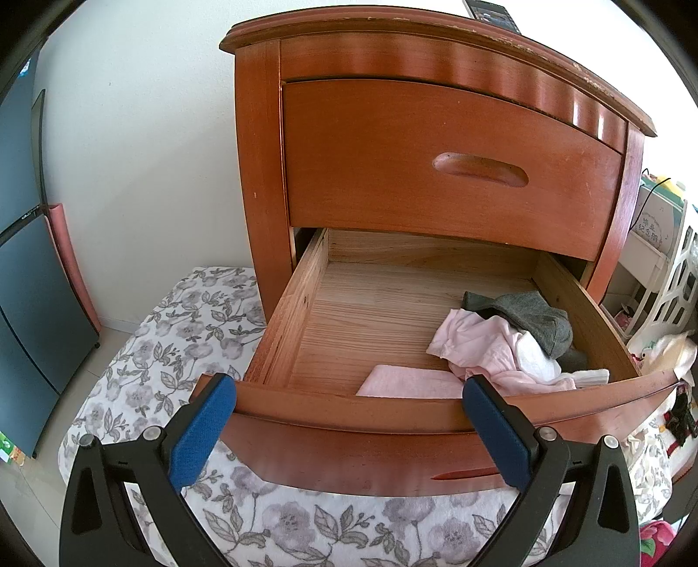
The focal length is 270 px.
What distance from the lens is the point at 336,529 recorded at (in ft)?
0.784

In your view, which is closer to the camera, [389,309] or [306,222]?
[306,222]

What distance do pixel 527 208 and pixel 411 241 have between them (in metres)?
0.182

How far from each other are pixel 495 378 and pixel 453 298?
18.5cm

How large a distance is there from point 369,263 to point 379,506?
0.343 m

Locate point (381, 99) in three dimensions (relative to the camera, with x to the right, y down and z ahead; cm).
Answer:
(2.8, -16.9, 18.3)

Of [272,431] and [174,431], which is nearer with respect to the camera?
[174,431]

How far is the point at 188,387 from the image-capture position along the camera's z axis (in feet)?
1.312

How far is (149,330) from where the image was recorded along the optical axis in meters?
0.506

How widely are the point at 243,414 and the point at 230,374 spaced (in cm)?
37.5

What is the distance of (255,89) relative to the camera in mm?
177

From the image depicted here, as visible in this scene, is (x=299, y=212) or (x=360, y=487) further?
(x=299, y=212)

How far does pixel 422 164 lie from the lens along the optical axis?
0.214m

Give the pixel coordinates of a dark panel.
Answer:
(25, 262)

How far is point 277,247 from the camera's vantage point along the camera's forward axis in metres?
0.274

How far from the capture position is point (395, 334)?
284 millimetres

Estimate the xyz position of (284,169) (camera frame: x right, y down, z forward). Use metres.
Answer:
(-0.061, -0.121, 0.227)

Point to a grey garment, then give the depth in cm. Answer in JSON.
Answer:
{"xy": [536, 317], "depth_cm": 21.2}

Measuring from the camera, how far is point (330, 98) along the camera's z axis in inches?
7.31
